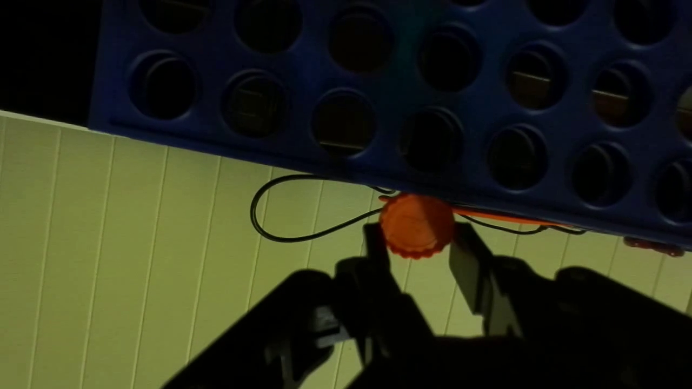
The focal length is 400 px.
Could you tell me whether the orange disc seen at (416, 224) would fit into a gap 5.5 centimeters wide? yes
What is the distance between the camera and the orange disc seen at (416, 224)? 0.154 meters
